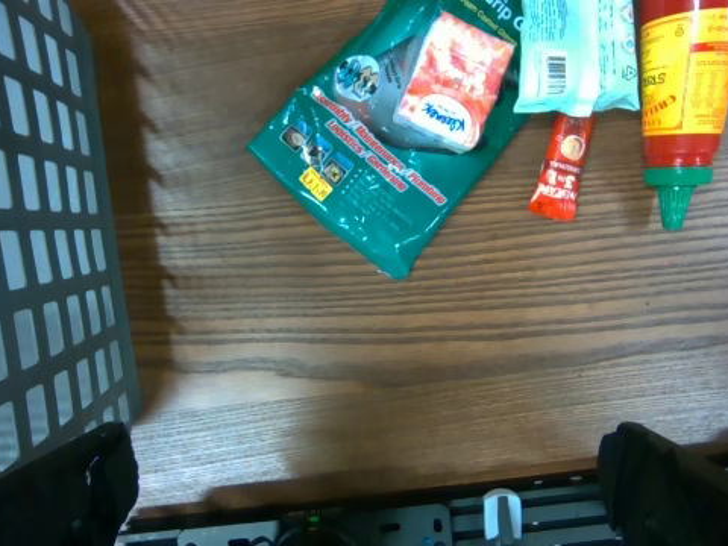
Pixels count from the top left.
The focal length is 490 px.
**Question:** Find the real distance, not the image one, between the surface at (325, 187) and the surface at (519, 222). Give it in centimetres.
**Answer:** 14.3 centimetres

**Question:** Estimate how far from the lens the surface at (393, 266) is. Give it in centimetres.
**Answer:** 35.0 centimetres

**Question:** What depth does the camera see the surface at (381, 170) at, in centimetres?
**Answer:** 33.2 centimetres

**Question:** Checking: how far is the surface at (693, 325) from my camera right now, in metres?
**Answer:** 0.362 metres

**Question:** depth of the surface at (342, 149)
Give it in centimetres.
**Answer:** 32.6 centimetres

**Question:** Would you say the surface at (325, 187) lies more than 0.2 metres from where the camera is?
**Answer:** yes

